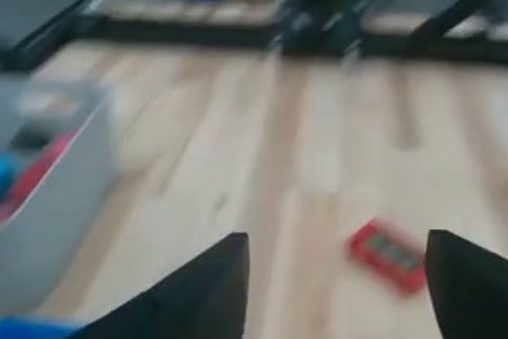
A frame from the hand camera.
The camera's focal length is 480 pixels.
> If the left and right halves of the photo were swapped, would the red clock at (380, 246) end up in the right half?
No
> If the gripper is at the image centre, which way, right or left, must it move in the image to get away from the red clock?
Left
